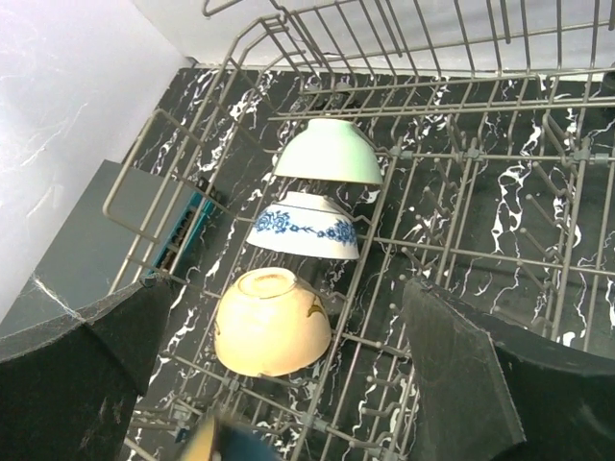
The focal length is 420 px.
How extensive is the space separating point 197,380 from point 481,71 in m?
0.53

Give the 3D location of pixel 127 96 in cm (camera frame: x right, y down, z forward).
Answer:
(-36.3, -27.0, 83.5)

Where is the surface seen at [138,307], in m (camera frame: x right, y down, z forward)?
(-0.049, 0.022, 0.120)

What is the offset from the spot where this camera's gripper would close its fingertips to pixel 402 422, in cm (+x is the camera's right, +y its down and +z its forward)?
(9.9, 16.4, 24.4)

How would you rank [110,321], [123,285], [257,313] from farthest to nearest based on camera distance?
[123,285]
[257,313]
[110,321]

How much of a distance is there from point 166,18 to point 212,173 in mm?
346

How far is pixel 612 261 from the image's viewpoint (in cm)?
37.2

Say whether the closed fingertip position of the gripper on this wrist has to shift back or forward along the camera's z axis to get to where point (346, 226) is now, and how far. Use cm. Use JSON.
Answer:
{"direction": "forward", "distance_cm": 25.8}

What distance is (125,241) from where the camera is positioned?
65.3cm

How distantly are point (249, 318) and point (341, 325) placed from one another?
0.11 m

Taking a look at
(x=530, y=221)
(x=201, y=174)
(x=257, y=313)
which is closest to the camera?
(x=257, y=313)

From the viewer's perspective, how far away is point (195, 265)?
61.9cm

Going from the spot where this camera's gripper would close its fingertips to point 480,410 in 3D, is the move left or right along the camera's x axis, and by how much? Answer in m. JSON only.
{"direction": "right", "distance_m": 0.044}

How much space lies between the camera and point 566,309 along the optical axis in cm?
37.3

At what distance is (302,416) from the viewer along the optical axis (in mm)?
403

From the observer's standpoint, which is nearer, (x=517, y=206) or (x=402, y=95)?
(x=517, y=206)

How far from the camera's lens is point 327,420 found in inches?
16.94

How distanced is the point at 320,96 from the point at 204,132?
23.3 centimetres

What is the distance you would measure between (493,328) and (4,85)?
32.81 inches

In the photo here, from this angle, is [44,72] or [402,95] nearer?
[402,95]

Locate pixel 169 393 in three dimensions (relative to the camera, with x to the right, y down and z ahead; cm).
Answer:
(-18.1, 21.4, 54.0)

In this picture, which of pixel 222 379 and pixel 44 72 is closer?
pixel 222 379

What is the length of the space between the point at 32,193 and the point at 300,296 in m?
0.62

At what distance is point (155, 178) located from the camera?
68.7 centimetres

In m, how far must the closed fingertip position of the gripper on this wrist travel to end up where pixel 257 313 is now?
0.23

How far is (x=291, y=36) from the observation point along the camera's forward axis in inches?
21.10

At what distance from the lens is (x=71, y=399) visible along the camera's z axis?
0.09m
